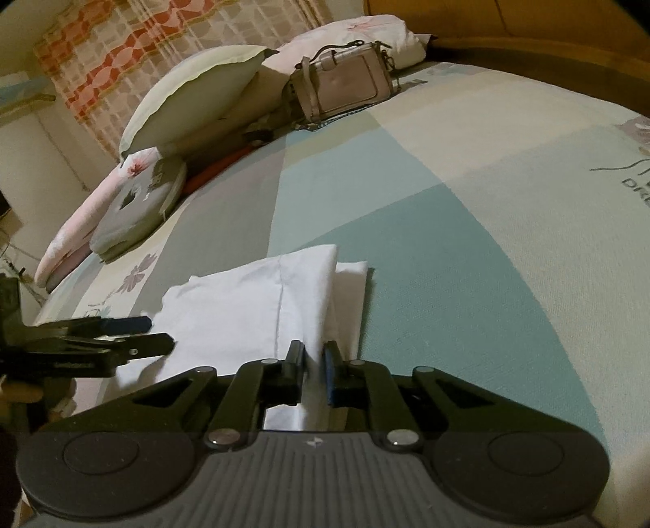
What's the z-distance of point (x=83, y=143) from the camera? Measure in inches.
82.5 inches.

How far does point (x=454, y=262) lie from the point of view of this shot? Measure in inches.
6.7 inches.

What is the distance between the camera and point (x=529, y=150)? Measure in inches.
8.1 inches.

